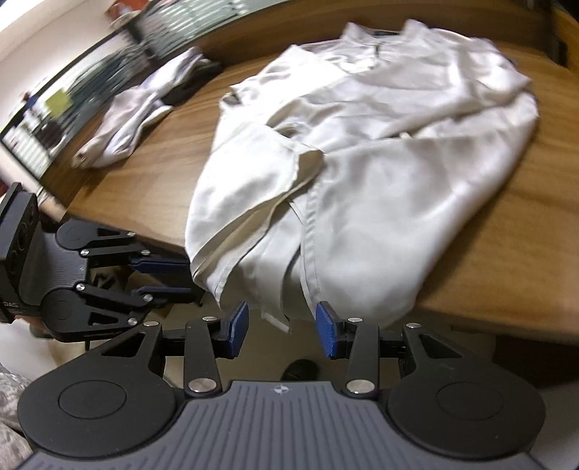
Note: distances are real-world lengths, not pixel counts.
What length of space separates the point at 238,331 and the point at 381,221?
5.31 inches

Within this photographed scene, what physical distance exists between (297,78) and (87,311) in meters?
0.459

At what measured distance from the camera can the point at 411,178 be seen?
0.635 feet

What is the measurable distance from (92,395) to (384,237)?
0.182m

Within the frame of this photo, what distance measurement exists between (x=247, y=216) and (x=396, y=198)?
0.434 ft

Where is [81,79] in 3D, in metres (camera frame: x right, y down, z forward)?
(-0.651, -0.531, 0.575)

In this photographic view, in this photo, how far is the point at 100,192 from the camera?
1.842ft

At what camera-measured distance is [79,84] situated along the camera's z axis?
57.5 cm

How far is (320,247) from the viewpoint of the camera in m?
0.200

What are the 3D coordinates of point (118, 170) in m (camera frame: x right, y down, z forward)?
(-0.411, -0.183, 0.577)

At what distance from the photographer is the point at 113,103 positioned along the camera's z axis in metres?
0.667

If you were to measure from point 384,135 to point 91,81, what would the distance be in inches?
36.32

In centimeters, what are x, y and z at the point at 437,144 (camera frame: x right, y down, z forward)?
(13.9, -8.7, 19.9)

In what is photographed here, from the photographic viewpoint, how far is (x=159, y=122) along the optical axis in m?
0.645

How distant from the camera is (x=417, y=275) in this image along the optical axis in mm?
156

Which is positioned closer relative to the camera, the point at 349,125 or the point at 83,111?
the point at 349,125

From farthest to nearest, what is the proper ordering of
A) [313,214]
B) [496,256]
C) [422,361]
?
[313,214]
[496,256]
[422,361]

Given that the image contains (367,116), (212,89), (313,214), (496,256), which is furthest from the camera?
(212,89)

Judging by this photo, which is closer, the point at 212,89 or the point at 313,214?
the point at 313,214

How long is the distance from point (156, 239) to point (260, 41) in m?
0.643

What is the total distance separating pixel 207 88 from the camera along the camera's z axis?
2.114 ft

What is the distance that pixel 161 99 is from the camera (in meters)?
0.664

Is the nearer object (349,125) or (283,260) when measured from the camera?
(283,260)
